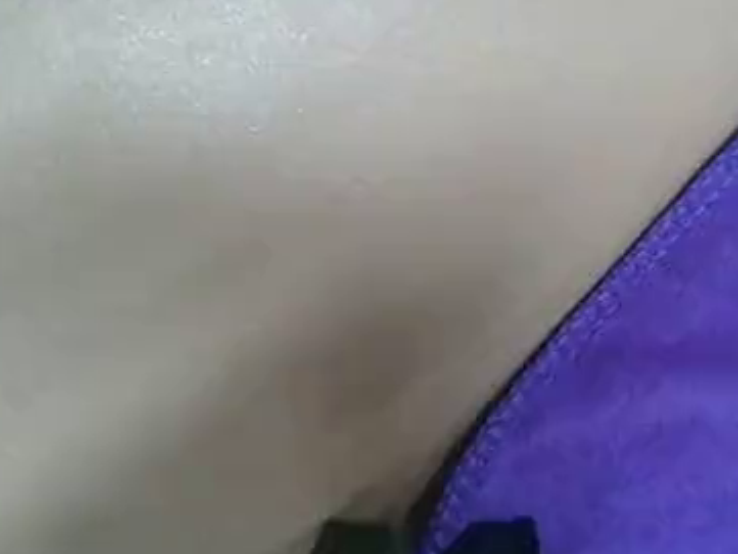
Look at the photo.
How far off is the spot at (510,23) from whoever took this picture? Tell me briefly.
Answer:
The distance from the camera to the spot at (510,23) is 0.157 m.
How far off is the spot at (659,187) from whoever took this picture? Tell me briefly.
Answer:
The distance from the camera to the spot at (659,187) is 0.166 m.
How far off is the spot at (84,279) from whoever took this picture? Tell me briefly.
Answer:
The distance from the camera to the spot at (84,279) is 0.156 m.
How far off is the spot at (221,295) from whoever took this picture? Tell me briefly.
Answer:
The distance from the camera to the spot at (221,295) is 0.159 m.
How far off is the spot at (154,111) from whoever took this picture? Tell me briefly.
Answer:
The distance from the camera to the spot at (154,111) is 0.153 m.
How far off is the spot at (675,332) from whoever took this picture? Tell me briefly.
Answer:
The distance from the camera to the spot at (675,332) is 0.170 m.
